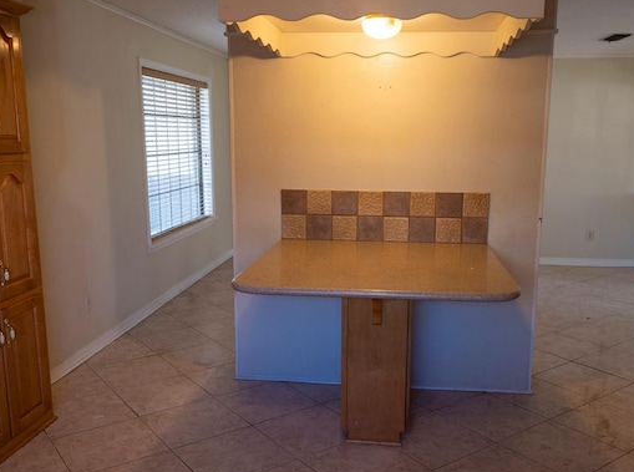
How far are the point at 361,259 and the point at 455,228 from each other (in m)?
0.74

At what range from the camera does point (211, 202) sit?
6.36 meters

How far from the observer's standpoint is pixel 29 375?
276 centimetres

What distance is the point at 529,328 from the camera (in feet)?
11.0

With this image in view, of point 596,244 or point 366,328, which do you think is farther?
point 596,244

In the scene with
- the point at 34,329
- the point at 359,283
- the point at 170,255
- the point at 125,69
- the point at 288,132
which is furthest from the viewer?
the point at 170,255

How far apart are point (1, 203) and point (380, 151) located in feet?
6.17

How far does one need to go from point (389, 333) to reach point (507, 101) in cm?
138

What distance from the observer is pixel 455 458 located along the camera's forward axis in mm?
2709

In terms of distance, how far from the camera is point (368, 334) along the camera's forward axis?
271cm

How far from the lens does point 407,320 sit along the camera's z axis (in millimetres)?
2696

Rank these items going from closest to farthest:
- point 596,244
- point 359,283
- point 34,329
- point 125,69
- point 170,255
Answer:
point 359,283 < point 34,329 < point 125,69 < point 170,255 < point 596,244

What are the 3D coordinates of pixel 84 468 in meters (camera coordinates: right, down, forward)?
(-1.02, 1.02, 2.57)

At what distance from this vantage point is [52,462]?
8.55 ft

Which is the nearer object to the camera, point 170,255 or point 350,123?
point 350,123

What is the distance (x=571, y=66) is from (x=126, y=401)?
5.53 m

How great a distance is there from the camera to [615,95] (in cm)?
640

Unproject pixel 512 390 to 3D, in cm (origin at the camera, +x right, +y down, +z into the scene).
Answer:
(110, 87, 342)

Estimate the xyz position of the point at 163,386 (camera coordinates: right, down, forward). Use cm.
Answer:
(-89, 88, 345)

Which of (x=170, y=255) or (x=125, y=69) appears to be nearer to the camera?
(x=125, y=69)

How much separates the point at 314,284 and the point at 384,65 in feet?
4.74

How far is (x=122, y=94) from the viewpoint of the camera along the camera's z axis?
432 centimetres

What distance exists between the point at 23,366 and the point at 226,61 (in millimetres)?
4742
